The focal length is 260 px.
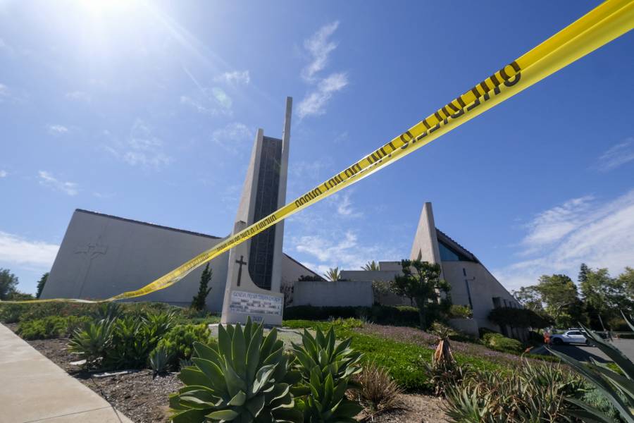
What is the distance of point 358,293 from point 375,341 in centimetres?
1337

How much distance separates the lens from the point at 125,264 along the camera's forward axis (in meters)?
21.6

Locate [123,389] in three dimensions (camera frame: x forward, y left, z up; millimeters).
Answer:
(3830, 2811, -2585)

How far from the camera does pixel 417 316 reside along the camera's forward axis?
1886 centimetres

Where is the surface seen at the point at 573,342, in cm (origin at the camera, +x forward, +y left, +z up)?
(2472, -2409, -1226)

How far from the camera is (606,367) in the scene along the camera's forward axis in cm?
209

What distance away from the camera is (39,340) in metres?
7.77

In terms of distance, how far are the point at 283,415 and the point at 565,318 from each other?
179 feet

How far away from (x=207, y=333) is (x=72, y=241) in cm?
2195

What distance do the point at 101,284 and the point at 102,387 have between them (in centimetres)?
2153

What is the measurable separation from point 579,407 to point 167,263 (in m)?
25.9

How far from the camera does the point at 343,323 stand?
534 inches

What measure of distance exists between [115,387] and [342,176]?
15.1 ft

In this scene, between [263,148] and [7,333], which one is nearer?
[7,333]

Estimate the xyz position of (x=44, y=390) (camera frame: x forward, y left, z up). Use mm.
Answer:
(3686, 3818, -2498)

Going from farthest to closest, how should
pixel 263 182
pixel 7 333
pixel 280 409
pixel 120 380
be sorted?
pixel 263 182, pixel 7 333, pixel 120 380, pixel 280 409

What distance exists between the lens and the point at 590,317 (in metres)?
41.1

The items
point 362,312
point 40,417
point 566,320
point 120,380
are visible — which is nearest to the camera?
point 40,417

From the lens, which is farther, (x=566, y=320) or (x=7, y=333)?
(x=566, y=320)

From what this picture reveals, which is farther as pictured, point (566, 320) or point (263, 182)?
point (566, 320)

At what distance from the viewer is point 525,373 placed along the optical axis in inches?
154

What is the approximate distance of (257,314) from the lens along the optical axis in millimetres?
13023

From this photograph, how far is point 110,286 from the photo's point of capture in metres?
20.7
